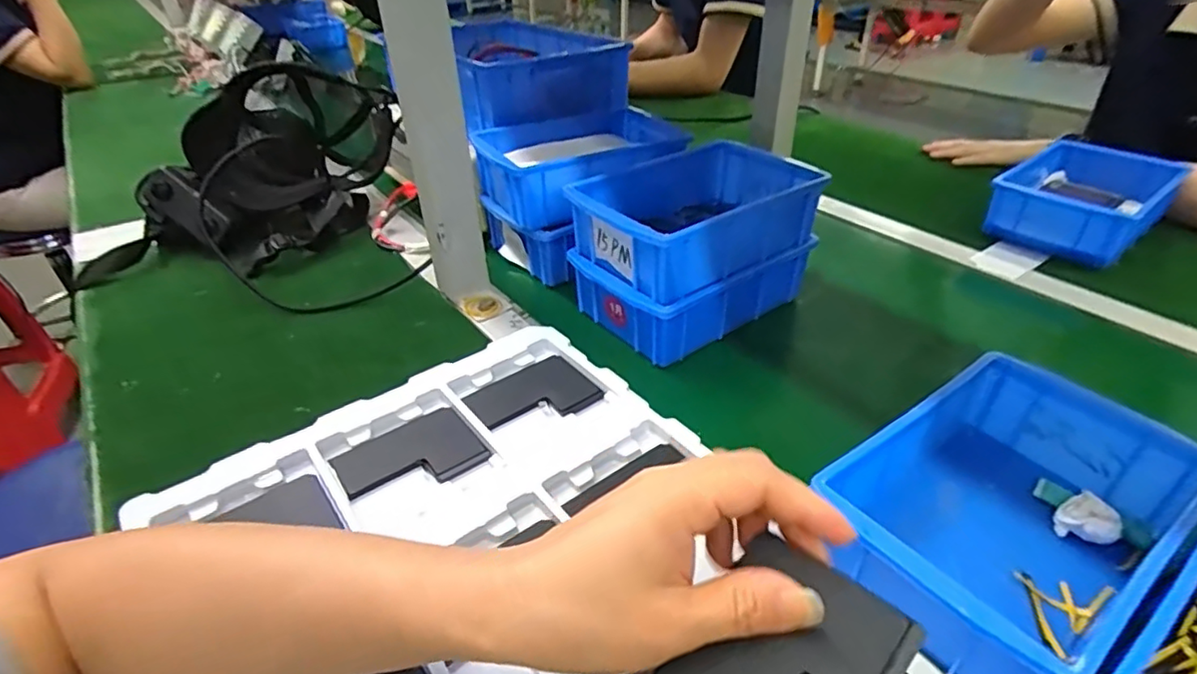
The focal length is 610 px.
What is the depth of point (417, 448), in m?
0.42
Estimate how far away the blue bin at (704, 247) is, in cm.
54.9
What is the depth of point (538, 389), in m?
0.47
